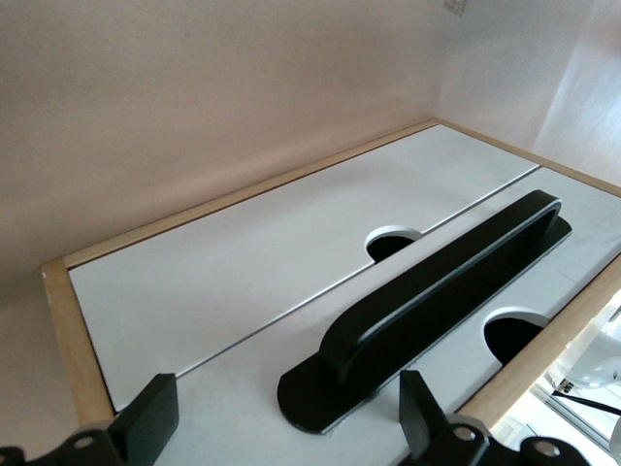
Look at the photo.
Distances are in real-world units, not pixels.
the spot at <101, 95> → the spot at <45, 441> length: 254 millimetres
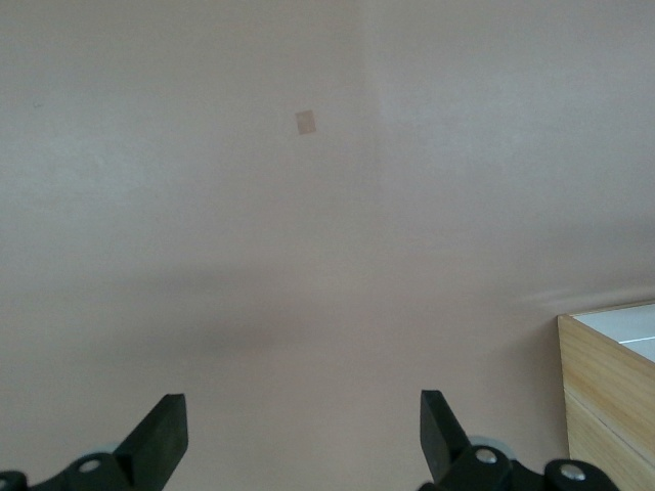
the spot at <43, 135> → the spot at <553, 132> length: 697 millimetres
